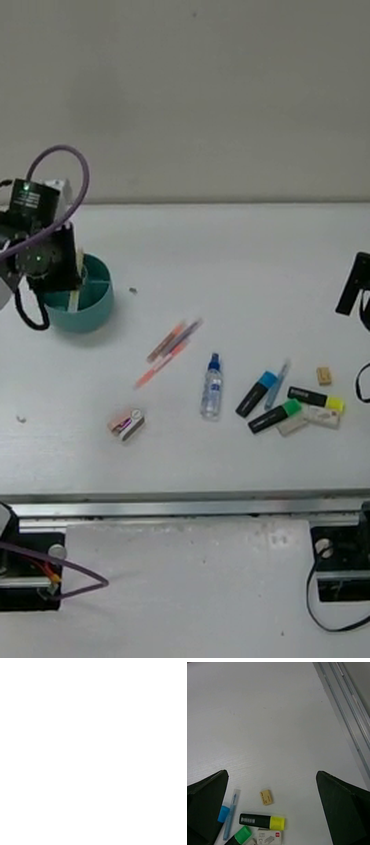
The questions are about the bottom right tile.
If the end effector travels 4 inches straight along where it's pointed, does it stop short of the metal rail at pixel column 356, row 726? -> Yep.
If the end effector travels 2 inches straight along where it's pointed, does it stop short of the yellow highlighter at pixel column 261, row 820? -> Nope.
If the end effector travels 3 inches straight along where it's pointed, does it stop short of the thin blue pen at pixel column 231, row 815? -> Nope.
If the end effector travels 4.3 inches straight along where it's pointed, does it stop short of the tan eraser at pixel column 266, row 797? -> Nope.
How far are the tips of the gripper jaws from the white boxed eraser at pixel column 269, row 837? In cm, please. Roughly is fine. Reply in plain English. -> Measured from the fingertips, the white boxed eraser at pixel column 269, row 837 is 24 centimetres away.
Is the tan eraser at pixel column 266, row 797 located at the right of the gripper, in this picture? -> Nope.
